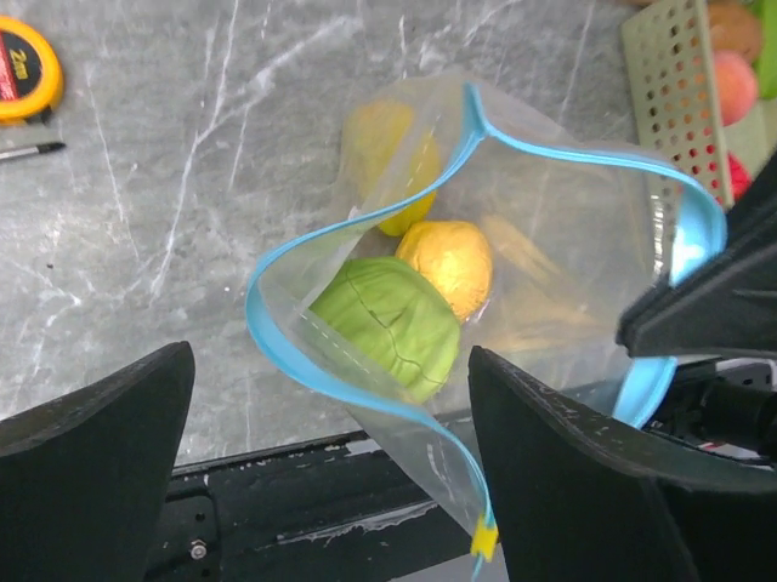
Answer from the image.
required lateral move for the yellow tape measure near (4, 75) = left
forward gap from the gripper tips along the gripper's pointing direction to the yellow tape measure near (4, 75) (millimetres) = 197
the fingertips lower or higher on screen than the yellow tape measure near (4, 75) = lower
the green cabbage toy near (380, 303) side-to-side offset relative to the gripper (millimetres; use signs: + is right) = 21
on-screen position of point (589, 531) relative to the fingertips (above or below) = below
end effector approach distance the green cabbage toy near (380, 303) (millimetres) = 94
